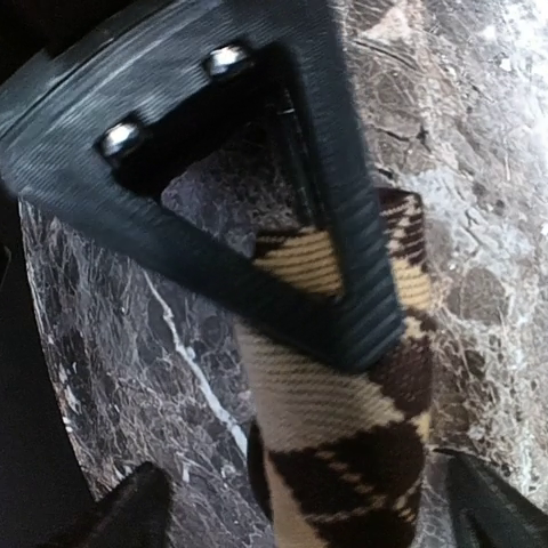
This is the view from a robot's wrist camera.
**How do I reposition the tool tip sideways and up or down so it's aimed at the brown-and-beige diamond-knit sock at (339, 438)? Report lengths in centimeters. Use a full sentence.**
To aim the arm at the brown-and-beige diamond-knit sock at (339, 438), jog it 0.5 centimetres to the right and 2.6 centimetres up.

